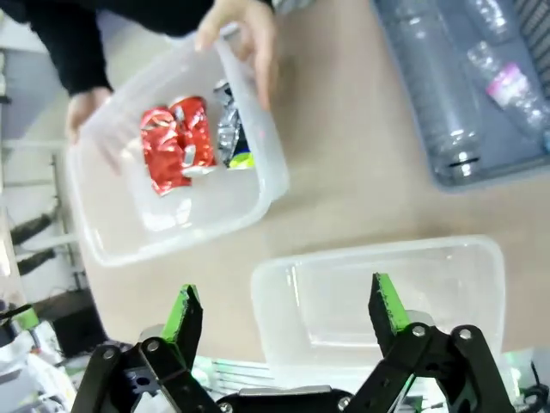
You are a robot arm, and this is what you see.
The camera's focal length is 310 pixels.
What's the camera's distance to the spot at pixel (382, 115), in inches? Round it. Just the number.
15
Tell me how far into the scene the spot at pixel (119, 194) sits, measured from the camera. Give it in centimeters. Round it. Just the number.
54
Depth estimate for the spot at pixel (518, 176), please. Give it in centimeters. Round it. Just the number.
33
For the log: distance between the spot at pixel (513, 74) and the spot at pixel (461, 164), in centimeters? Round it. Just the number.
16
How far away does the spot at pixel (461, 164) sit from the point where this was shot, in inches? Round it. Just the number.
14
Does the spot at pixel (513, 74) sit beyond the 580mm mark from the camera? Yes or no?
no
